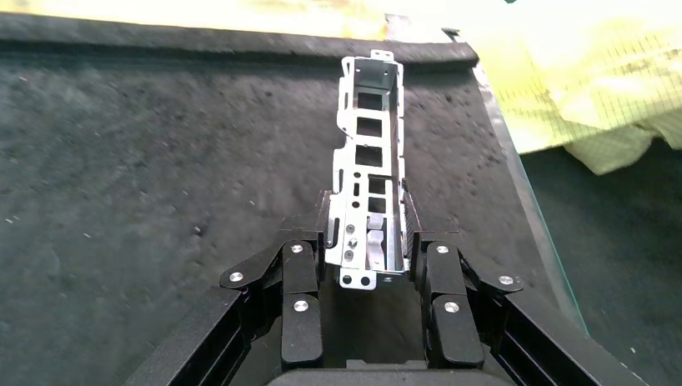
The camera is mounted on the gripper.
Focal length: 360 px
Question: The rough black container at (159, 161) or the spot at (138, 295): which one is nearer the camera?
Answer: spot at (138, 295)

Question: Give me the depth of the spot at (654, 377). Measure in inches.
Answer: 10.5

Question: Estimate the true distance between the rough black container at (159, 161) and the spot at (654, 377). Measure in inches.
Answer: 14.6

Question: Let me check the distance from the spot at (102, 263) to the spot at (356, 257). Measure in inches.
Answer: 4.3

Question: Does the spot at (318, 132) appear closer to the camera than the spot at (356, 257) in this picture? Reply YES or NO.
Answer: NO

